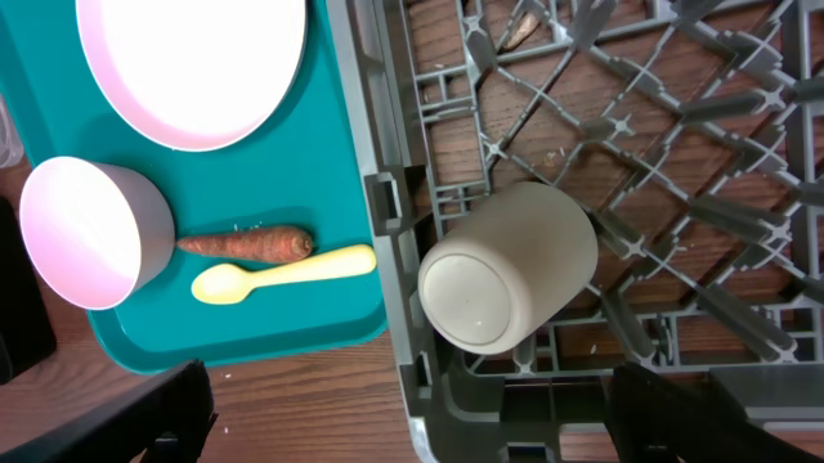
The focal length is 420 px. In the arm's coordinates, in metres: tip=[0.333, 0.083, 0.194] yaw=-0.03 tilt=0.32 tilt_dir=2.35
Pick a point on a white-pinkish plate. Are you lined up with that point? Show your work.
White-pinkish plate: at (193, 59)
Where the gripper would land: (457, 270)
Gap right in the image ≈ -0.214 m
Gap up in the image ≈ 0.113 m
Image right, in the arm's axes = (cos(yaw), sin(yaw)) = (cos(-0.03), sin(-0.03)) = (1.000, -0.030)
Image up, in the arm's axes = (-sin(yaw), cos(yaw)) = (0.030, 1.000)
Move = gap right · image right + gap up · image up = -0.214 · (1.000, -0.030) + 0.113 · (0.030, 1.000) = (-0.211, 0.119) m
New position = tip + move = (0.333, 0.083) + (-0.211, 0.119) = (0.122, 0.202) m
Distance to move = √((-0.211)² + 0.119²) = 0.242 m
Lined up (within 0.02 m)? 0.242 ≥ 0.02, so no
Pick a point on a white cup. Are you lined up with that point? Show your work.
White cup: at (507, 268)
Where the gripper would land: (457, 270)
Gap right in the image ≈ 0.021 m
Gap up in the image ≈ 0.004 m
Image right, in the arm's axes = (cos(yaw), sin(yaw)) = (cos(-0.03), sin(-0.03)) = (1.000, -0.030)
Image up, in the arm's axes = (-sin(yaw), cos(yaw)) = (0.030, 1.000)
Move = gap right · image right + gap up · image up = 0.021 · (1.000, -0.030) + 0.004 · (0.030, 1.000) = (0.021, 0.003) m
New position = tip + move = (0.333, 0.083) + (0.021, 0.003) = (0.354, 0.086) m
Distance to move = √(0.021² + 0.003²) = 0.021 m
Lined up (within 0.02 m)? 0.021 ≥ 0.02, so no
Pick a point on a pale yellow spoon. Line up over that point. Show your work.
Pale yellow spoon: at (224, 283)
Where the gripper would land: (457, 270)
Gap right in the image ≈ -0.196 m
Gap up in the image ≈ -0.058 m
Image right, in the arm's axes = (cos(yaw), sin(yaw)) = (cos(-0.03), sin(-0.03)) = (1.000, -0.030)
Image up, in the arm's axes = (-sin(yaw), cos(yaw)) = (0.030, 1.000)
Move = gap right · image right + gap up · image up = -0.196 · (1.000, -0.030) + (-0.058) · (0.030, 1.000) = (-0.198, -0.052) m
New position = tip + move = (0.333, 0.083) + (-0.198, -0.052) = (0.135, 0.031) m
Distance to move = √((-0.198)² + (-0.052)²) = 0.205 m
Lined up to begin with (within 0.02 m)? 0.205 ≥ 0.02, so no
